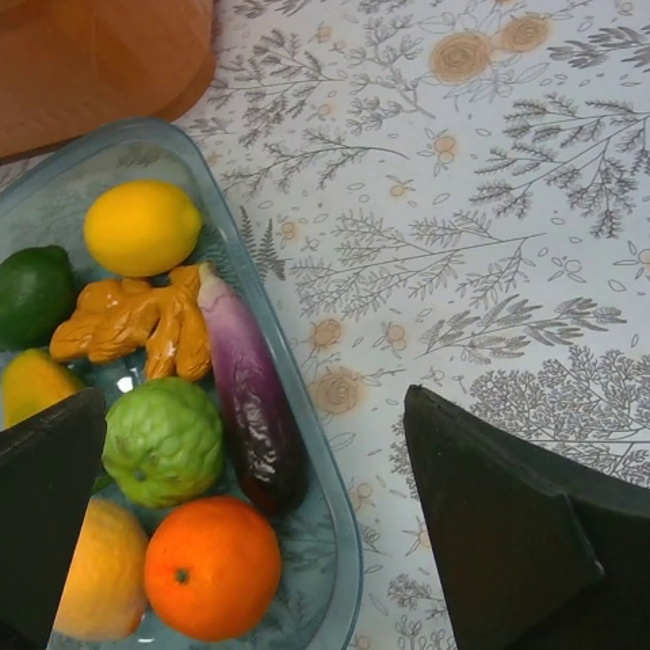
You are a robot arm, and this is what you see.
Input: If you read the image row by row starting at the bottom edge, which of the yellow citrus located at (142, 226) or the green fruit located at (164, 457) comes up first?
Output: the green fruit
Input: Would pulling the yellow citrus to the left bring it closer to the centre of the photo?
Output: no
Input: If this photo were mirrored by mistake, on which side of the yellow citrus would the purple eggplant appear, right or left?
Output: left
